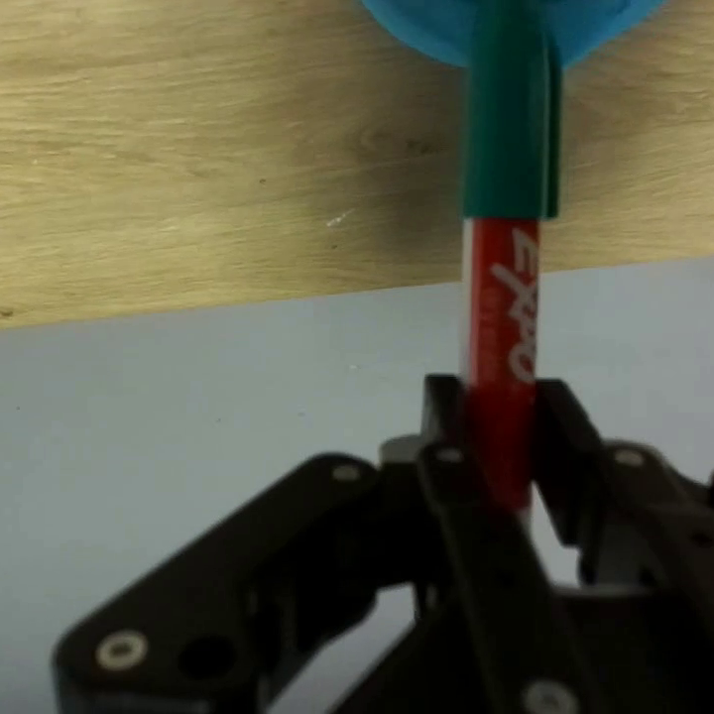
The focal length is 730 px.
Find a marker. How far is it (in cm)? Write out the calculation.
Pixel: (515, 67)
Edge pixels: (464, 253), (538, 256)
Size in pixels = √((538 - 464)² + (256 - 253)²) = 74 px
Physical size ≈ 1.6 cm
Depth = focal length · physical size / size in pixels = 730 · 1.6 / 74 = 15.8 cm
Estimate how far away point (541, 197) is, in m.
0.154
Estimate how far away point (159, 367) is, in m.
0.792
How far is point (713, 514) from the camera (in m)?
0.103
